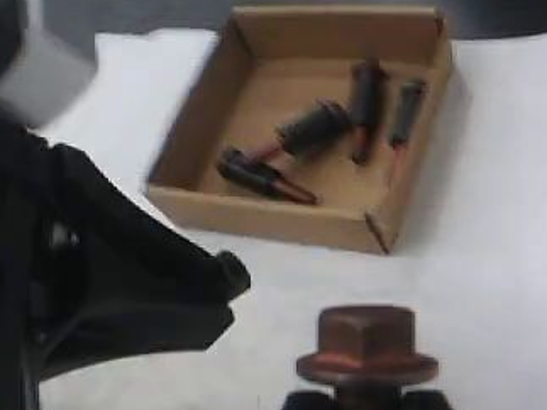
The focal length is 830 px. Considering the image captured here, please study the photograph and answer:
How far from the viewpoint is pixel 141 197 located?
0.564 meters

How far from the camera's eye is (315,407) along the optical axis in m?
0.107

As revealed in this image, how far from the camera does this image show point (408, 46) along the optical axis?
52.8 cm

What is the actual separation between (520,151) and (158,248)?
0.259 meters

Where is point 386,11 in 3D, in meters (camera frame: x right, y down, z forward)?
(0.071, -0.122, 0.519)

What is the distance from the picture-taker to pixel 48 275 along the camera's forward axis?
258 millimetres

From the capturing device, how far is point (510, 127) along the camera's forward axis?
0.480 m

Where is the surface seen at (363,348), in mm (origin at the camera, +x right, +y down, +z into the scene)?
(12, 19, 112)

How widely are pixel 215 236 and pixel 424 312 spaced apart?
0.492 feet

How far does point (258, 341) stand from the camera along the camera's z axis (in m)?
0.465

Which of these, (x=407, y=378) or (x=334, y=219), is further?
(x=334, y=219)

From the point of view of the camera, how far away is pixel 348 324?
11.3 cm

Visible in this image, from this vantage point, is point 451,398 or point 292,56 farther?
point 292,56

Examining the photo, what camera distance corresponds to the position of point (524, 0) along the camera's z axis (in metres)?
0.538

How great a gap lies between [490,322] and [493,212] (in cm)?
6.8

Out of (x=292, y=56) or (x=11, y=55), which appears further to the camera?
(x=292, y=56)

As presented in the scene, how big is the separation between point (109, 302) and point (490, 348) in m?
0.215
